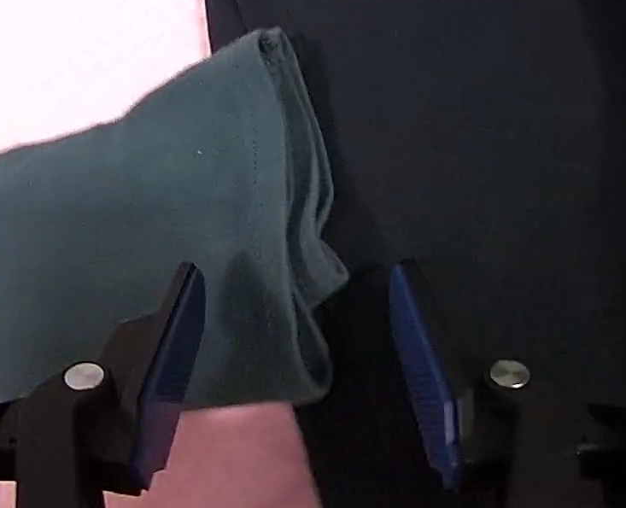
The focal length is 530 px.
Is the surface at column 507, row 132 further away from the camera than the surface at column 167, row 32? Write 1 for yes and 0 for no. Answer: 0
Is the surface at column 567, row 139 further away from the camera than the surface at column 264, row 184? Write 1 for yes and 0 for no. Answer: 0
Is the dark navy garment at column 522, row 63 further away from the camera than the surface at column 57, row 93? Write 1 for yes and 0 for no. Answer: 0
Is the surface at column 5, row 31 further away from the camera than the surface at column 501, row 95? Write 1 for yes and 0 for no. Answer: 1
